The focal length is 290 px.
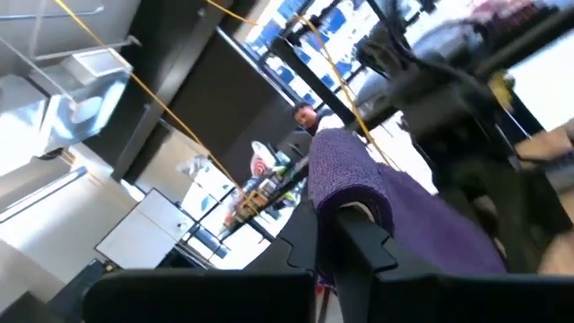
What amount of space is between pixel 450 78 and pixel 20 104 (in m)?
3.17

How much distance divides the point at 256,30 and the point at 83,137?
2.51 metres

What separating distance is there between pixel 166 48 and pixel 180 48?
192 millimetres

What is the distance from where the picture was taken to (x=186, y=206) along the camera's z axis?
440.4 cm

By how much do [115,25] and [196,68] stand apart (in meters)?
0.95

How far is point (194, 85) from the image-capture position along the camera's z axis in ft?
11.74

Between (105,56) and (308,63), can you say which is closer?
(308,63)

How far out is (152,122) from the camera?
3887 mm

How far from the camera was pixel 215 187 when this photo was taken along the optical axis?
162.20 inches

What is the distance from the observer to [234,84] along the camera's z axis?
3.47 metres

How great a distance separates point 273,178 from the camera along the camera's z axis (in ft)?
7.91

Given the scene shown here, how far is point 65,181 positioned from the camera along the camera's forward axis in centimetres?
322.2

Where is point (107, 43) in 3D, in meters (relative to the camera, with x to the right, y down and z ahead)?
(-2.079, -1.379, 3.273)

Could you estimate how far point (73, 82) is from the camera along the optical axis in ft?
9.07

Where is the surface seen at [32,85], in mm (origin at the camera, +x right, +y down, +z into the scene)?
(-2237, -686, 2501)

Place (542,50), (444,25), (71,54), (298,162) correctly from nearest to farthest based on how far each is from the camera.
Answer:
(542,50) → (444,25) → (298,162) → (71,54)

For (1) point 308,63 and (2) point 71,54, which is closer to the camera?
(1) point 308,63

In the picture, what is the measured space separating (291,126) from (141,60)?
6.726 ft

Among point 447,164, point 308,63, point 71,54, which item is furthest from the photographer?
point 71,54

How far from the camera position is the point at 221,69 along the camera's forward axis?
3.43 m

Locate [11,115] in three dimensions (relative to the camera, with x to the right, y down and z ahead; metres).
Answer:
(-2.246, -0.397, 2.320)

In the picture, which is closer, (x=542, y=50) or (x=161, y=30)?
(x=542, y=50)

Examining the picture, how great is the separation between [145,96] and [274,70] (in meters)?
1.77
